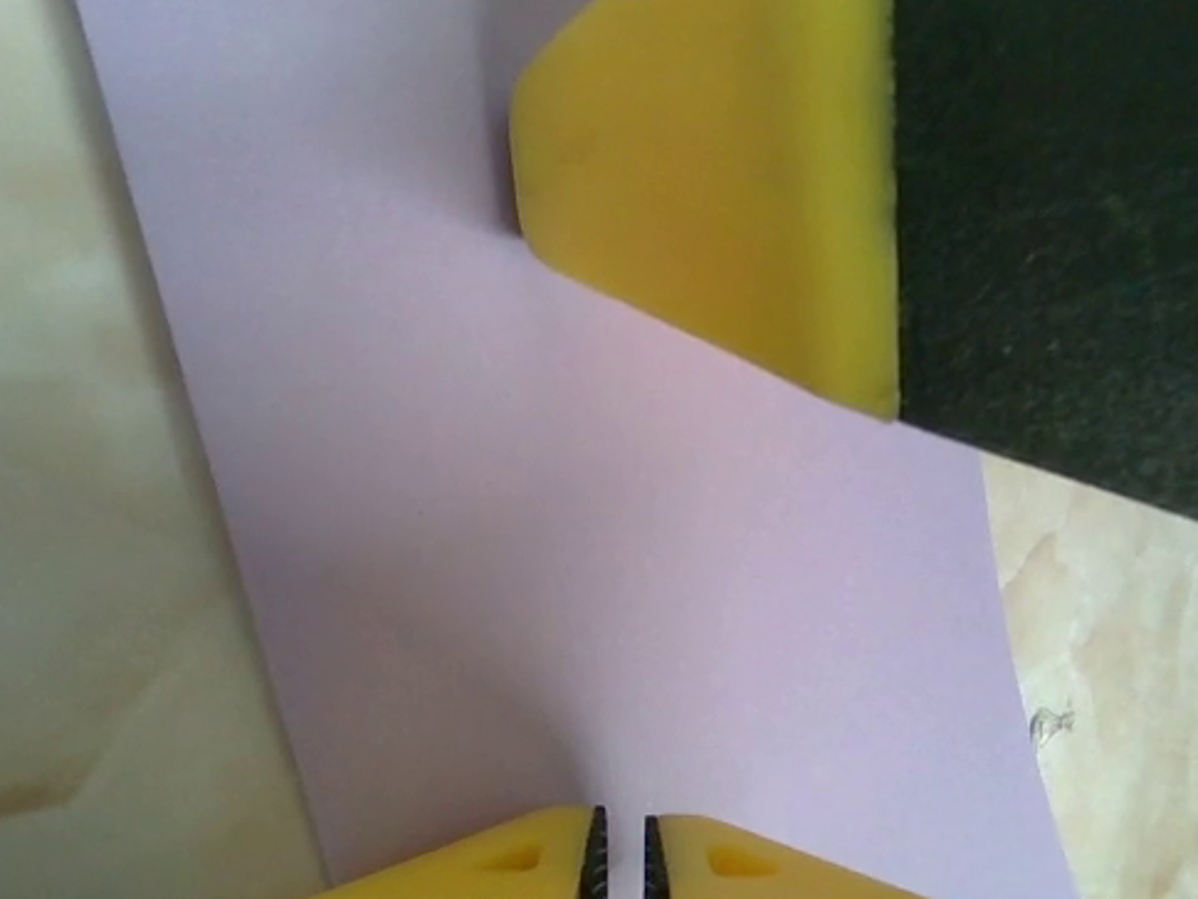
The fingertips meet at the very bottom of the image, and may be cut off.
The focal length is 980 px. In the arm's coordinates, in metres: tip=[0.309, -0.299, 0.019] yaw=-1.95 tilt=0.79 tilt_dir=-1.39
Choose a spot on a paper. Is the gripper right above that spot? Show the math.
Paper: pixel (566, 559)
Spot straight below the gripper: (602, 847)
Gap right in the picture ≈ -0.004 m
Gap up in the picture ≈ 0.029 m
Picture right, in the arm's axes = (cos(yaw), sin(yaw)) = (cos(-1.95), sin(-1.95)) = (-0.370, -0.929)
Picture up, in the arm's axes = (-sin(yaw), cos(yaw)) = (0.929, -0.370)
Move = gap right × picture right + gap up × picture up = -0.004 × (-0.370, -0.929) + 0.029 × (0.929, -0.370) = (0.028, -0.007) m
Target = tip + move = (0.309, -0.299) + (0.028, -0.007) = (0.337, -0.306) m
Length of the move = √(0.028² + (-0.007)²) = 0.029 m
Lined up (within 0.02 m)? 0.029 ≥ 0.02, so no
